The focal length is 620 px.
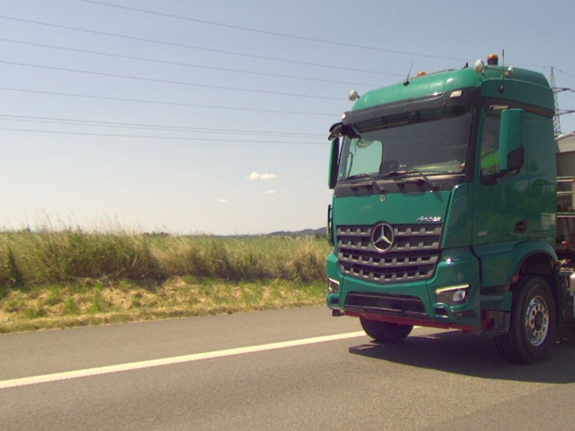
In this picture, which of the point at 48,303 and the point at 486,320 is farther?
the point at 48,303

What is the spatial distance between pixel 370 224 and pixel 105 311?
6794 millimetres

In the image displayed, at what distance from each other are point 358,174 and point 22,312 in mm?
7449

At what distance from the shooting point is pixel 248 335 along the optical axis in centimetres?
961

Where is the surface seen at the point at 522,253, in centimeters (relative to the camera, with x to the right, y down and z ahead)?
(278, 44, 748)

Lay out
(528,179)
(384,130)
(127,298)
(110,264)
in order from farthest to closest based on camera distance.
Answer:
(110,264) > (127,298) > (384,130) > (528,179)

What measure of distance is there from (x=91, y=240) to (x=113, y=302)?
2016mm

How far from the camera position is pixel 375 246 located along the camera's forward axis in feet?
26.6

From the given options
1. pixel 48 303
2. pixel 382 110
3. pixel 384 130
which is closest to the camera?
pixel 382 110

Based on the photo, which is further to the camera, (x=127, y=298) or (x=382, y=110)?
(x=127, y=298)

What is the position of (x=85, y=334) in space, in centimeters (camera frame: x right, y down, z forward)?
(-314, 178, 949)

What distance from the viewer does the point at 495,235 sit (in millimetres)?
7309

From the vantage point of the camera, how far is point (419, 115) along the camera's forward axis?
26.1 ft

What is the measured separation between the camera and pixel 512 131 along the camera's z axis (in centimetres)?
717

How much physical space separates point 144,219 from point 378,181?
8588mm

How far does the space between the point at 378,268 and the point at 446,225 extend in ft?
3.73

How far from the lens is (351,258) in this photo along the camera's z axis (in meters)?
8.48

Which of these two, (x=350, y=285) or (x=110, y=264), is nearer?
(x=350, y=285)

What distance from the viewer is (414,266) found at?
7.82 meters

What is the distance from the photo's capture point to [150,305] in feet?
45.0

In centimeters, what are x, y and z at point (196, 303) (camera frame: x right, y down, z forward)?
(-206, 191, 1399)

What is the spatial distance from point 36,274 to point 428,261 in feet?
30.3

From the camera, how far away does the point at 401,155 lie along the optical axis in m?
9.47
